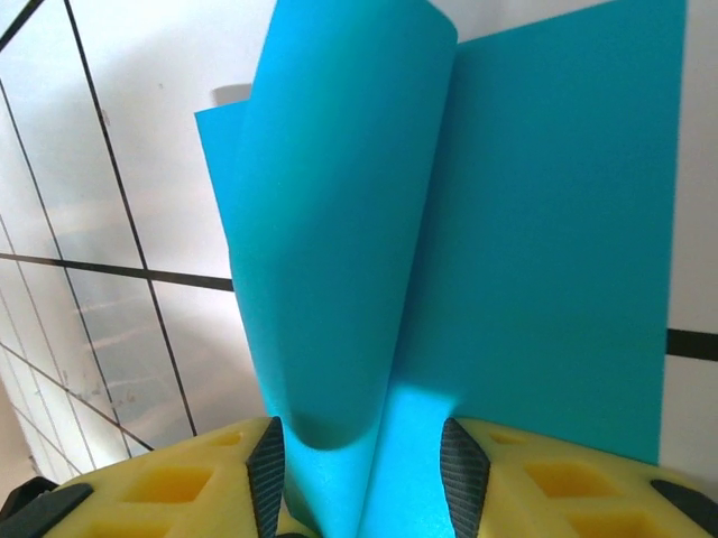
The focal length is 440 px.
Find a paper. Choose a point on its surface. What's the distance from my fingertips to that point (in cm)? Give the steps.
Where the fingertips would meet: at (368, 437), depth ~ 9.3 cm
Paper: at (337, 224), depth ~ 6.3 cm
Ahead = object depth - fingertip depth = 6.3 - 9.3 = -3.0 cm
Right of the fingertips ~ -0.5 cm
Down from the fingertips ~ -4.1 cm
Total distance = sqrt(ahead**2 + right**2 + down**2) = sqrt((-3.0)**2 + (-0.5)**2 + (-4.1)**2) = 5.1 cm
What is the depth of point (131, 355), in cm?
20.4
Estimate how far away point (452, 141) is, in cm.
7.2
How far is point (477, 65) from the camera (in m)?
0.066
